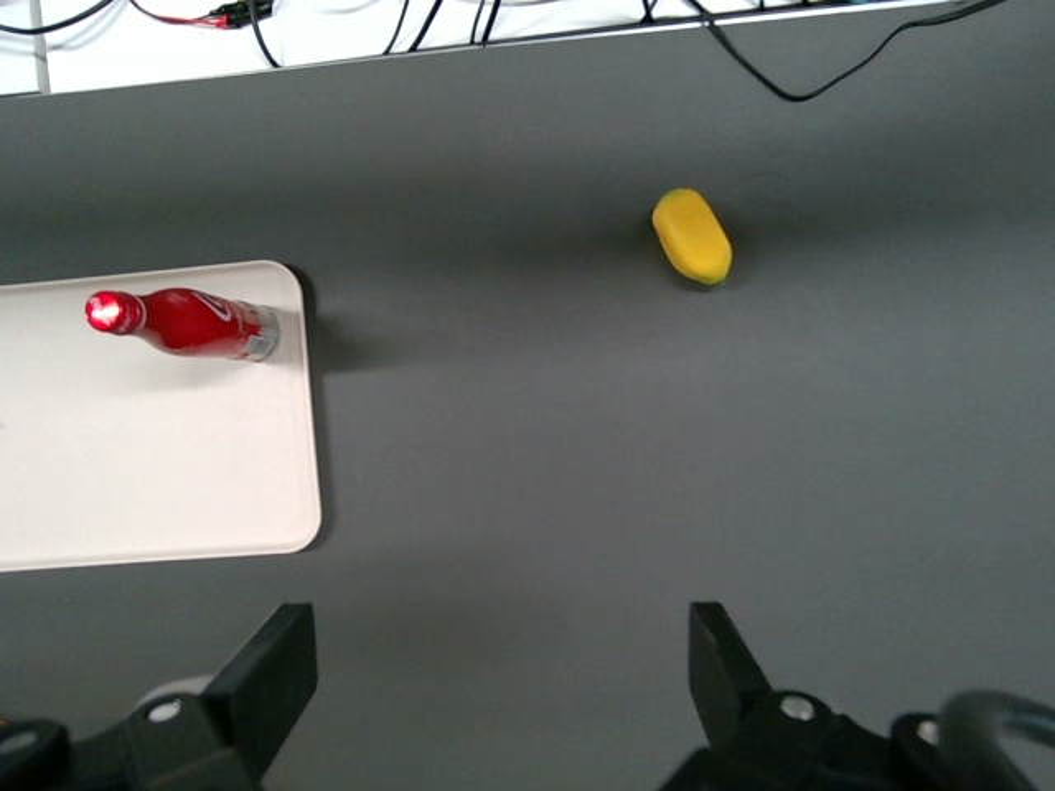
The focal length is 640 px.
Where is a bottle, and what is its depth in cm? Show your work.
Pixel: (182, 322)
Edges: (179, 353), (185, 289)
Span in the image = √((185 − 179)² + (353 − 289)²) = 64 px
Real span ≈ 4.7 cm
Distance from the camera = focal length × real span ÷ span in the image = 640 × 4.7 ÷ 64 = 47.0 cm
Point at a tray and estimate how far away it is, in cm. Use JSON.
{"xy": [149, 478], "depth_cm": 59.1}
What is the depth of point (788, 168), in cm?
55.6
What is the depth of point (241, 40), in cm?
58.8
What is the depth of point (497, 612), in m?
0.575
